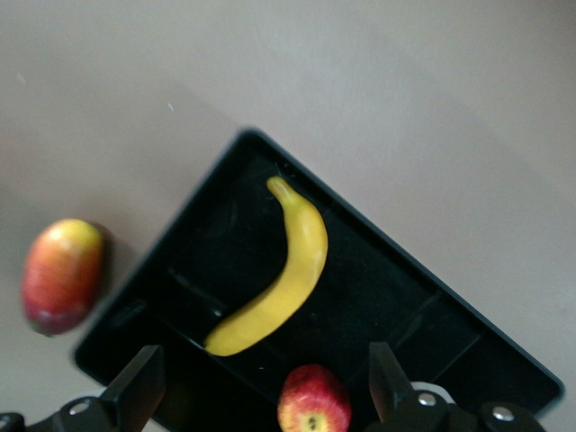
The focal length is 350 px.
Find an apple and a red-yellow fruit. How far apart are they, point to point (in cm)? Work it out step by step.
Apple: pixel (311, 402), depth ≈ 31.9 cm
Red-yellow fruit: pixel (61, 274), depth ≈ 31.8 cm
Difference across the image ≈ 25.8 cm
Depth difference = 31.9 − 31.8 = 0.1 cm
Straight-line distance = √(difference across the image² + depth difference²) = √(25.8² + 0.1²) = 25.8 cm
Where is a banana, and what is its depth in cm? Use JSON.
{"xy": [302, 261], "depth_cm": 31.7}
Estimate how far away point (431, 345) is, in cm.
37.0
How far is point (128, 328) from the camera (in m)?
0.341
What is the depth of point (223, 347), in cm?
34.0
